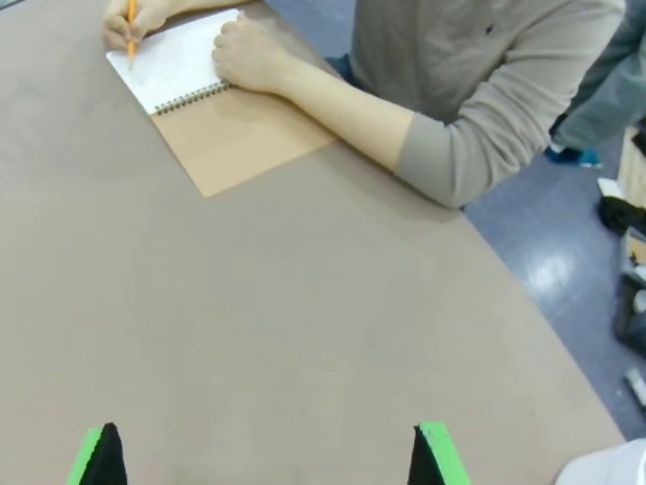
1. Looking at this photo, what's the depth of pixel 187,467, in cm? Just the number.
41.3
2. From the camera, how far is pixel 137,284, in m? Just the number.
0.487
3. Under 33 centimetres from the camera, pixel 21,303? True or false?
false
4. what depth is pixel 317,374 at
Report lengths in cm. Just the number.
48.1
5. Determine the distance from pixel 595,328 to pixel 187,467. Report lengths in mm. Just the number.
1710
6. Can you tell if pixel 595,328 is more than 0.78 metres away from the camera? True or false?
true
